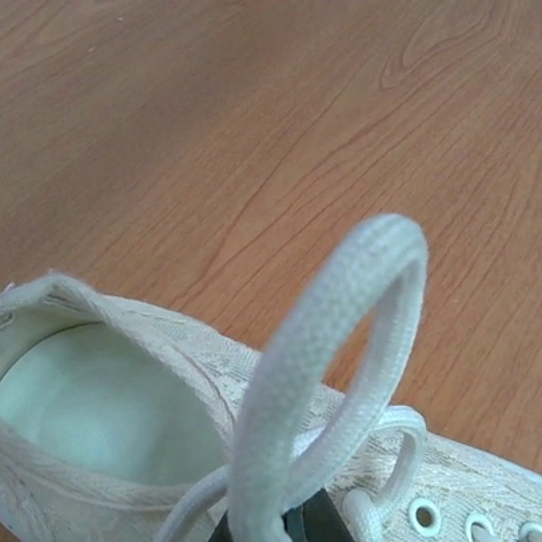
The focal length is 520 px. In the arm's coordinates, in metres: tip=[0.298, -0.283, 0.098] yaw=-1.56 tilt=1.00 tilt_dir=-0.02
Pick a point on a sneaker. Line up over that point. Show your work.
Sneaker: at (98, 401)
Where the gripper would land: (283, 511)
Error right in the picture ≈ -0.048 m
Error up in the picture ≈ 0.035 m
Picture right, in the arm's axes = (cos(yaw), sin(yaw)) = (cos(-1.56), sin(-1.56)) = (0.011, -1.000)
Picture up, in the arm's axes = (-sin(yaw), cos(yaw)) = (1.000, 0.011)
Move = error right · picture right + error up · picture up = -0.048 · (0.011, -1.000) + 0.035 · (1.000, 0.011) = (0.034, 0.048) m
Goal = tip + move = (0.298, -0.283) + (0.034, 0.048) = (0.332, -0.235) m
Length of the move = √(0.034² + 0.048²) = 0.059 m
Lined up to begin with (within 0.02 m)? 0.059 ≥ 0.02, so no
